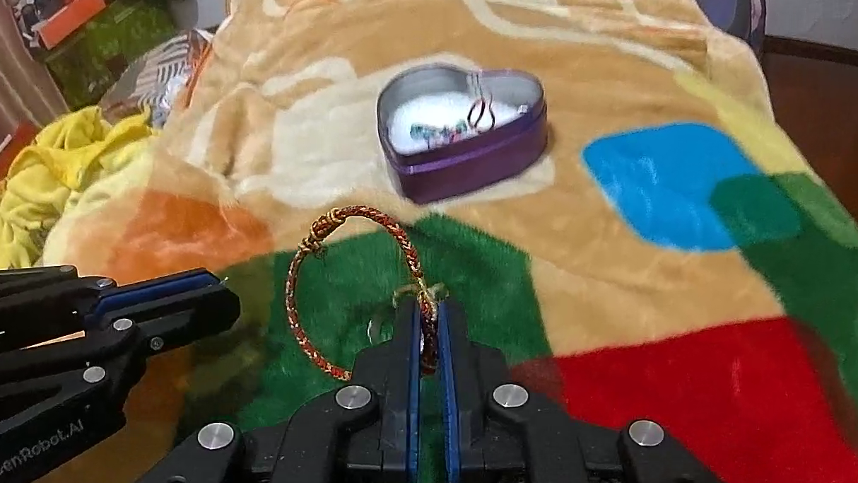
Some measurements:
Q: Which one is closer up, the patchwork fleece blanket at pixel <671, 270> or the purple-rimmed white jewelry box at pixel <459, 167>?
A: the patchwork fleece blanket
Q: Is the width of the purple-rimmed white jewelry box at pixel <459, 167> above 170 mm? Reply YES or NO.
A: NO
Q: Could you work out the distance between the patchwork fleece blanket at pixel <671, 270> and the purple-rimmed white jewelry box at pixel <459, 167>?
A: 11.3 cm
